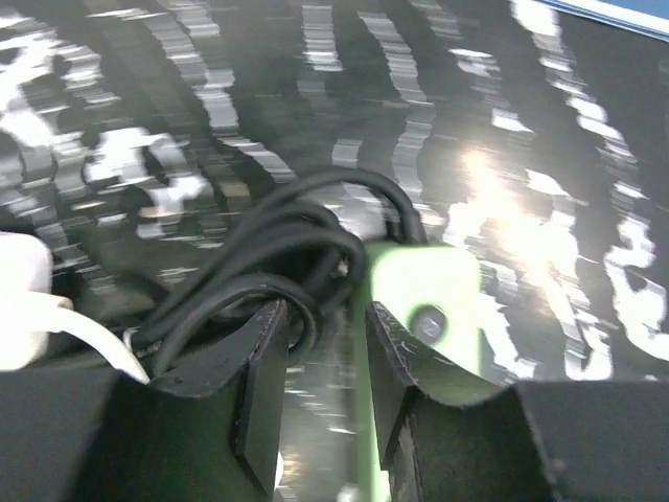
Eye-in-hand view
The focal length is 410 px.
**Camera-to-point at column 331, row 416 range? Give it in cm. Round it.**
About 19 centimeters

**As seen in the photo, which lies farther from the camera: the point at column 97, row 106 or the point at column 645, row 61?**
The point at column 645, row 61

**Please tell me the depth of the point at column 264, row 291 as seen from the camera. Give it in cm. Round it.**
About 15 centimeters

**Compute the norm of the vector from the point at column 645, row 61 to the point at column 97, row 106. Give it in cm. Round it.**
About 25 centimeters

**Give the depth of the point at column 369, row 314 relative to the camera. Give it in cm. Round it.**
About 14 centimeters

